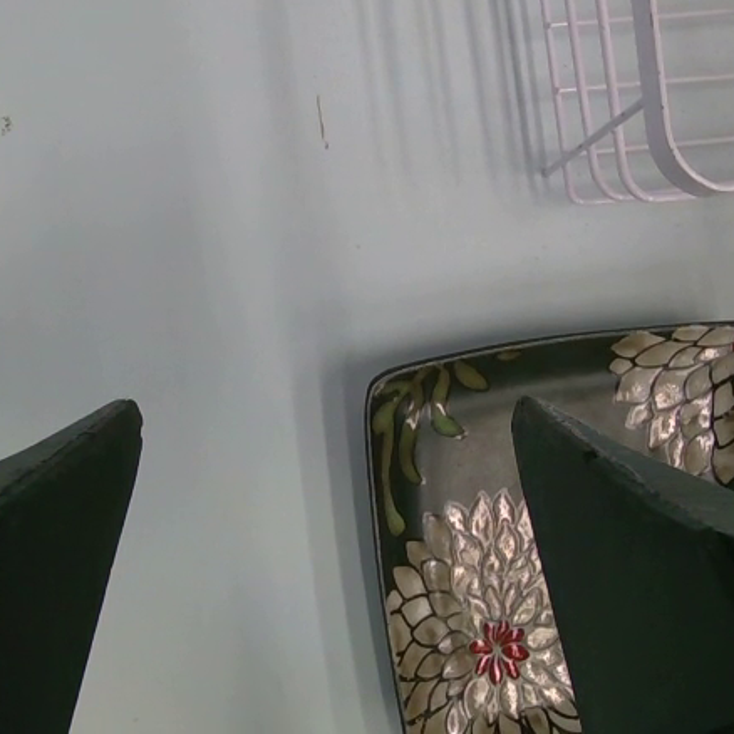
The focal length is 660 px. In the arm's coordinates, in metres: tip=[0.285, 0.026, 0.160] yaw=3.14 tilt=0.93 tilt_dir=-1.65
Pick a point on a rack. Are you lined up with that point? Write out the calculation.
Rack: pixel (704, 47)
Spot straight below the gripper: (293, 390)
Error right in the image: about 0.209 m
Error up in the image: about 0.171 m
Image right, in the arm's axes = (cos(yaw), sin(yaw)) = (cos(3.14), sin(3.14)) = (-1.000, 0.002)
Image up, in the arm's axes = (-sin(yaw), cos(yaw)) = (-0.002, -1.000)
Move = error right * image right + error up * image up = 0.209 * (-1.000, 0.002) + 0.171 * (-0.002, -1.000) = (-0.209, -0.171) m
Goal = tip + move = (0.285, 0.026) + (-0.209, -0.171) = (0.076, -0.145) m
Distance to move = sqrt((-0.209)^2 + (-0.171)^2) = 0.270 m
Lined up (within 0.02 m)? 0.270 >= 0.02, so no
